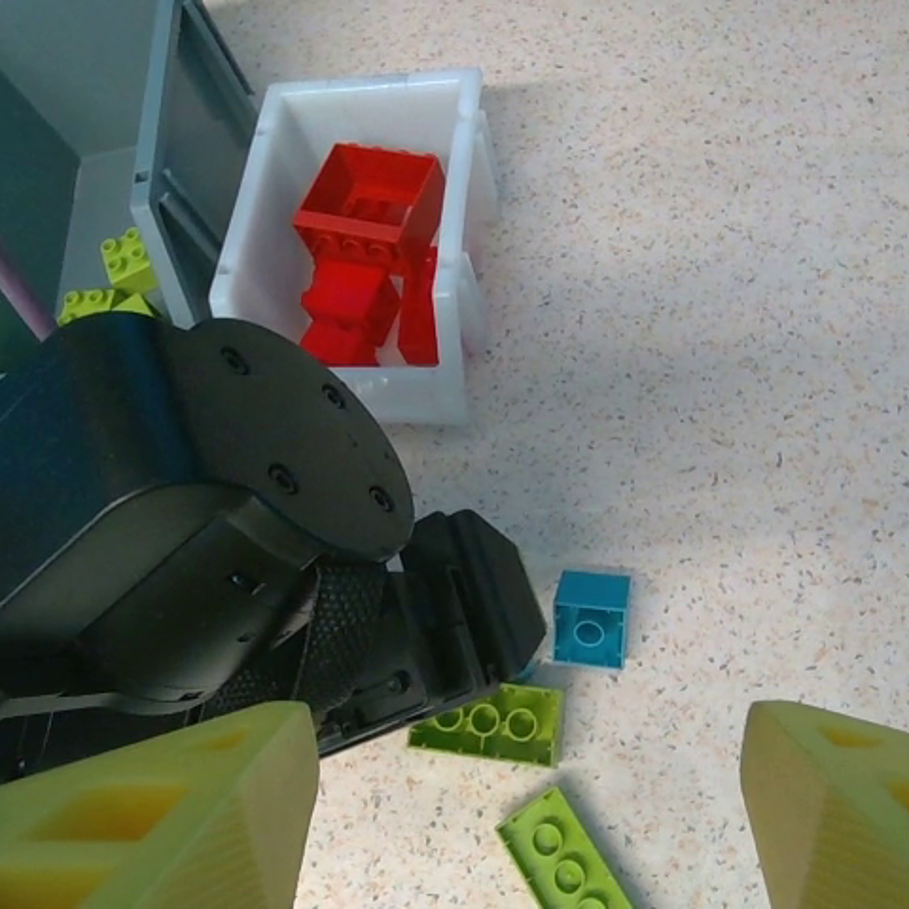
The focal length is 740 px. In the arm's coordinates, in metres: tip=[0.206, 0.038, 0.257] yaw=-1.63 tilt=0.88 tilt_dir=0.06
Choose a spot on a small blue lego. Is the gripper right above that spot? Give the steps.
Small blue lego: pixel (589, 618)
Where the gripper would land: (606, 774)
Error right in the picture ~ -0.003 m
Error up in the picture ~ 0.063 m
Picture right, in the arm's axes = (cos(yaw), sin(yaw)) = (cos(-1.63), sin(-1.63)) = (-0.059, -0.998)
Picture up, in the arm's axes = (-sin(yaw), cos(yaw)) = (0.998, -0.059)
Move = error right * picture right + error up * picture up = -0.003 * (-0.059, -0.998) + 0.063 * (0.998, -0.059) = (0.063, -0.001) m
New position = tip + move = (0.206, 0.038) + (0.063, -0.001) = (0.269, 0.037) m
Distance to move = sqrt(0.063**2 + (-0.001)**2) = 0.063 m
Lined up (within 0.02 m)? 0.063 >= 0.02, so no
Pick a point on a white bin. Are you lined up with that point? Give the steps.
White bin: pixel (459, 228)
Where the gripper would land: (606, 774)
Error right in the picture ~ -0.053 m
Error up in the picture ~ 0.234 m
Picture right, in the arm's axes = (cos(yaw), sin(yaw)) = (cos(-1.63), sin(-1.63)) = (-0.059, -0.998)
Picture up, in the arm's axes = (-sin(yaw), cos(yaw)) = (0.998, -0.059)
Move = error right * picture right + error up * picture up = -0.053 * (-0.059, -0.998) + 0.234 * (0.998, -0.059) = (0.237, 0.039) m
New position = tip + move = (0.206, 0.038) + (0.237, 0.039) = (0.443, 0.077) m
Distance to move = sqrt(0.237**2 + 0.039**2) = 0.240 m
Lined up (within 0.02 m)? 0.240 >= 0.02, so no
